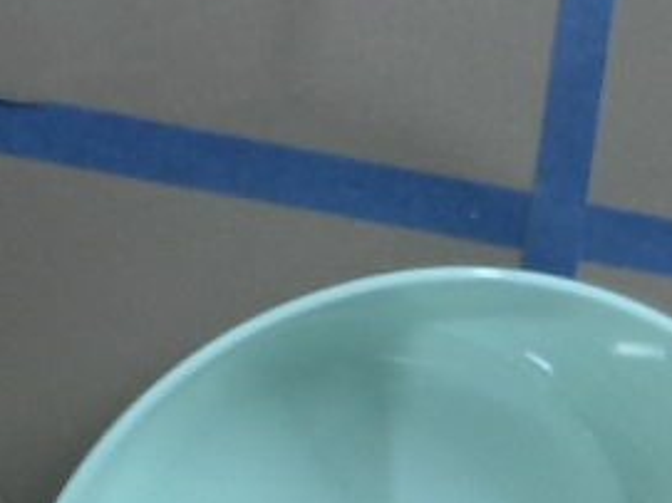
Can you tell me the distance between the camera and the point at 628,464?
0.633ft

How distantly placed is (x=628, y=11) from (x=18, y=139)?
0.10 meters

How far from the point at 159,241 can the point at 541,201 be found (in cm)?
6.3

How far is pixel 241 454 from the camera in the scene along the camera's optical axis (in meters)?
0.18

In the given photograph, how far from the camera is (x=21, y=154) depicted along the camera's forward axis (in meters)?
0.17

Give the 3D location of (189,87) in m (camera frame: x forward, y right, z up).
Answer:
(0.179, -0.023, 0.026)

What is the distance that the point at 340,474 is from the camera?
0.19 m

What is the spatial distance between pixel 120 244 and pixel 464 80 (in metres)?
0.06

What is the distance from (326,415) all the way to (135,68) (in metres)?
0.06

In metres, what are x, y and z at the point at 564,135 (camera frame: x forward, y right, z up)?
(0.195, 0.037, 0.019)

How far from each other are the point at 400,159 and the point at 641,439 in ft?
0.18

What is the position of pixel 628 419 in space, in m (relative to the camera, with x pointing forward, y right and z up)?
(0.188, 0.044, -0.025)

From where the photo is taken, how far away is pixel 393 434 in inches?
7.39

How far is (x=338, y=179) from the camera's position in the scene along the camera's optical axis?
0.608 ft

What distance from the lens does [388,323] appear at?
0.578ft

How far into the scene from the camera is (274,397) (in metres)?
0.18

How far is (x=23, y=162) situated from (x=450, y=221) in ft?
0.23

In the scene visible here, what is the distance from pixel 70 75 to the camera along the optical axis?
0.570 ft
